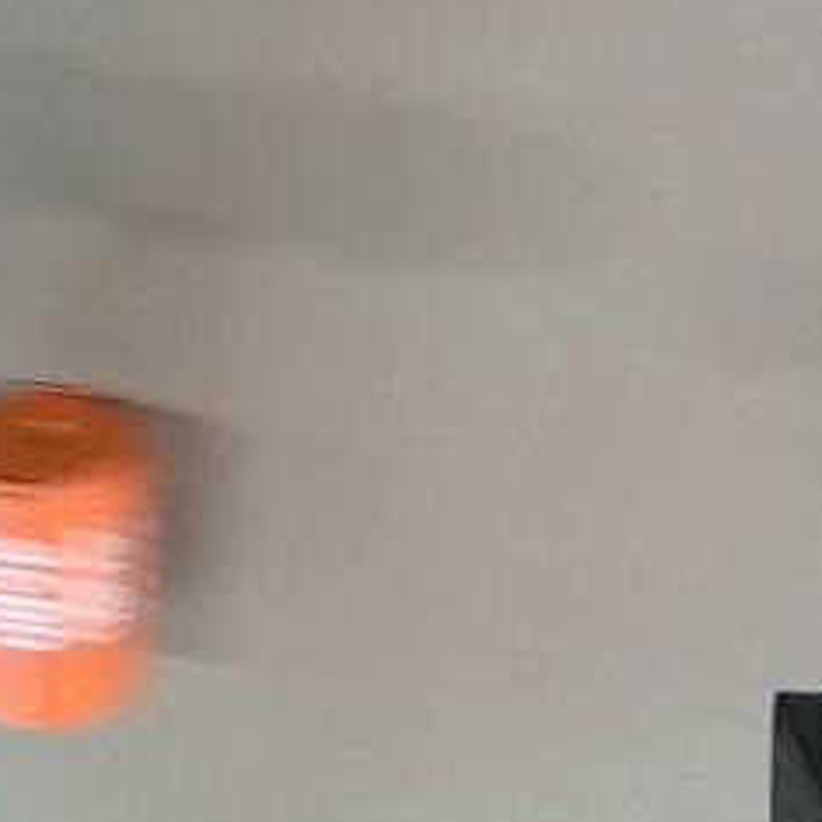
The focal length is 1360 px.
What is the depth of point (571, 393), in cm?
34.5
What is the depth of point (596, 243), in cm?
32.6
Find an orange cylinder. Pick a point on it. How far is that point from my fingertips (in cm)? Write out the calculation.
Where the fingertips would meet: pixel (380, 730), depth ≈ 16.4 cm
Orange cylinder: pixel (50, 554), depth ≈ 33.2 cm
Ahead = object depth - fingertip depth = 33.2 - 16.4 = 16.8 cm
Right of the fingertips ≈ -9.1 cm
Down from the fingertips ≈ 2.0 cm
Straight-line distance = sqrt(ahead^2 + right^2 + down^2) = sqrt(16.8^2 + (-9.1)^2 + 2.0^2) = 19.2 cm
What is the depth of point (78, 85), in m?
0.32
